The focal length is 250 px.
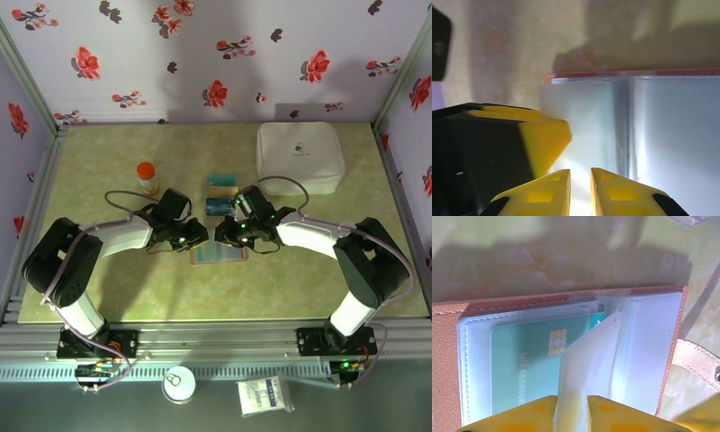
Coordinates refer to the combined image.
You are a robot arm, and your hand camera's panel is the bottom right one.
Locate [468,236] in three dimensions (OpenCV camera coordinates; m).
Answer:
(-0.035, -0.028, 0.077)

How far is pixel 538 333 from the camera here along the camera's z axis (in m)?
0.094

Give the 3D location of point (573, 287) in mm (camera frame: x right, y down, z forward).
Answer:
(-1, -16, 111)

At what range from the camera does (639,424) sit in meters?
0.071

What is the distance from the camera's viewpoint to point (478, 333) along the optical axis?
0.261 ft

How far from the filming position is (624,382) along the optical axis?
0.462ft

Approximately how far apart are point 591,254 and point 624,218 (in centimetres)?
2.6

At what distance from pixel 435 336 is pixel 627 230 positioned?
0.097m

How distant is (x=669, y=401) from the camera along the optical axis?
22.0cm

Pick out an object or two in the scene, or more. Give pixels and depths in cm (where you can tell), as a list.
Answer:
- clear sleeve (589, 359)
- card holder (433, 372): 8.4 cm
- teal chip card (526, 359): 9.4 cm

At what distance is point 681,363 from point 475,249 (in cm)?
16.3

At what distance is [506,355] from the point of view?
0.290ft

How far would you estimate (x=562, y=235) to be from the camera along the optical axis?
0.323 feet

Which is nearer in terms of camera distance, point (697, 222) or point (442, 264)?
point (442, 264)

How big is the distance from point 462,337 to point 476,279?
0.020 m

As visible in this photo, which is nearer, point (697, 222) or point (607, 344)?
point (607, 344)

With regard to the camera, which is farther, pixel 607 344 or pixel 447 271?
pixel 607 344

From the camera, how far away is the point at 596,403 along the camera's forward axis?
82 mm
